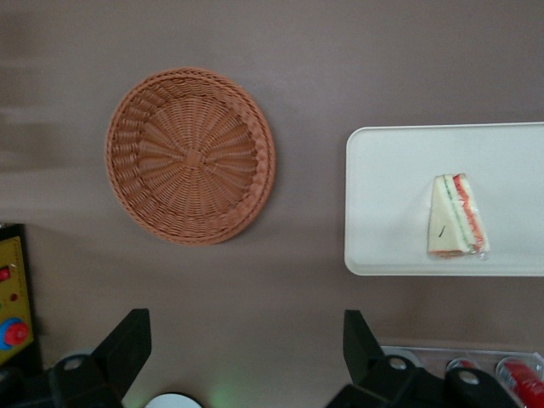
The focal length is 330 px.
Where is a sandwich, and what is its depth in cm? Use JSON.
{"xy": [458, 218], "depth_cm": 51.4}
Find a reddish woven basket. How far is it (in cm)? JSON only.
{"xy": [191, 155], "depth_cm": 58.2}
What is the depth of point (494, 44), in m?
0.522
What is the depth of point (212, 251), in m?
0.631
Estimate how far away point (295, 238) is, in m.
0.612
